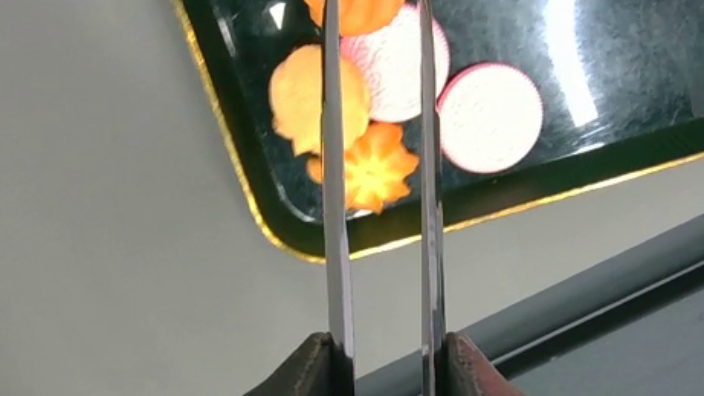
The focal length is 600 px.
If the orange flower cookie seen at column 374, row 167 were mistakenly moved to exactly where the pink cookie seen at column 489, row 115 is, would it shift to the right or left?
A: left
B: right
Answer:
B: right
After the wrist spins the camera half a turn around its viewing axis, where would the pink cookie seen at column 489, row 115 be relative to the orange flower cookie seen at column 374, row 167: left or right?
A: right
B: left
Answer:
B: left
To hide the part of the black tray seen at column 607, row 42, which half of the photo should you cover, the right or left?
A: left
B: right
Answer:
B: right
